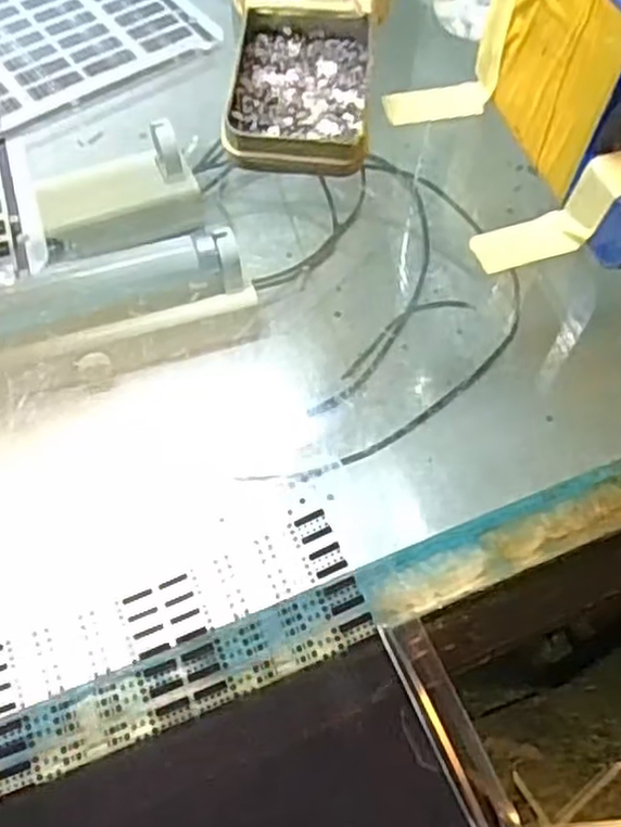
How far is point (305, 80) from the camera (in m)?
0.339
